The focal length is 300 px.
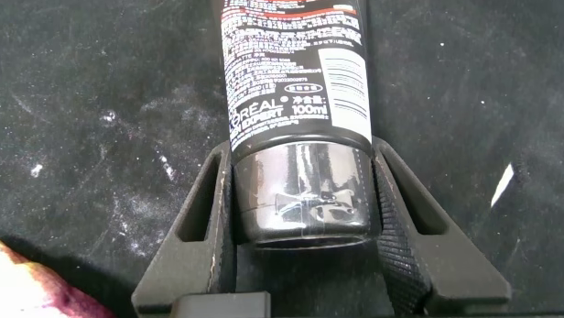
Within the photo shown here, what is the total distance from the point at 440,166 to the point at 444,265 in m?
0.076

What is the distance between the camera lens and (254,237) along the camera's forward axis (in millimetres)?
86

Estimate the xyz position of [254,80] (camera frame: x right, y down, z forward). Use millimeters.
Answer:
(-10, -27, 101)

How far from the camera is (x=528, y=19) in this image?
0.151 meters

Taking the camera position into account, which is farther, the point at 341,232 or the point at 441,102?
the point at 441,102

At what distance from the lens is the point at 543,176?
0.443ft

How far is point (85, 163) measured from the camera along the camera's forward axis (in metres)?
0.127

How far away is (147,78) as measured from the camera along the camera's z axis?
0.446 feet

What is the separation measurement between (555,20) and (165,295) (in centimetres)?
21.0

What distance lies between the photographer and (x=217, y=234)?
0.256ft

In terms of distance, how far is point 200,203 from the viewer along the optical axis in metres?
0.090

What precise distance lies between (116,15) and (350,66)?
0.118 m

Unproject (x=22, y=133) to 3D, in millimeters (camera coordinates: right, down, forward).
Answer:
(-116, -11, 128)

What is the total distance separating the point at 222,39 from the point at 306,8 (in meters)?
0.035

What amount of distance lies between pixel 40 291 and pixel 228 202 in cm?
7.5

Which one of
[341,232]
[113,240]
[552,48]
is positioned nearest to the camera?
[341,232]

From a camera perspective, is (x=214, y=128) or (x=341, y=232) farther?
(x=214, y=128)

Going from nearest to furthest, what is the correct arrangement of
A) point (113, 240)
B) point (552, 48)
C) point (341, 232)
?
point (341, 232) < point (113, 240) < point (552, 48)

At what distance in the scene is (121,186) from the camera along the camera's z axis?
0.412 feet

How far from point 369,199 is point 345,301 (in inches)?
2.14

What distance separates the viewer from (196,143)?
5.15 inches

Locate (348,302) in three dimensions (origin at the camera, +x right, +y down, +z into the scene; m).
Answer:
(0.027, 0.058, 0.121)

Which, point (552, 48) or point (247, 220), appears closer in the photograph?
point (247, 220)
